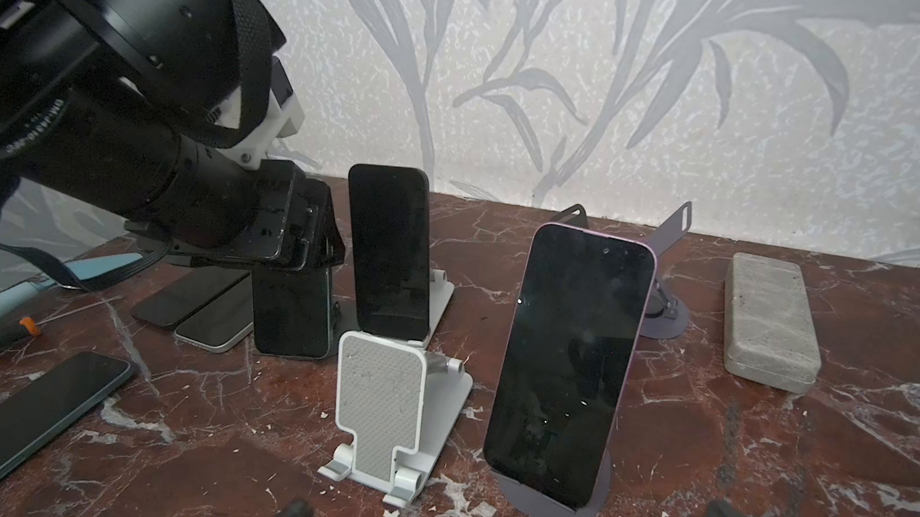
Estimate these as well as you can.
Query: Ignore everything else; how wide is the purple phone?
a. 2 centimetres
b. 7 centimetres
c. 4 centimetres
d. 1 centimetre
Result: b.
Query: From end to end, how long is the purple phone?
a. 14 centimetres
b. 24 centimetres
Result: a.
Query: Ranking the empty white stand and the purple phone by distance from the camera, which comes out farther?
a. the purple phone
b. the empty white stand
Result: b.
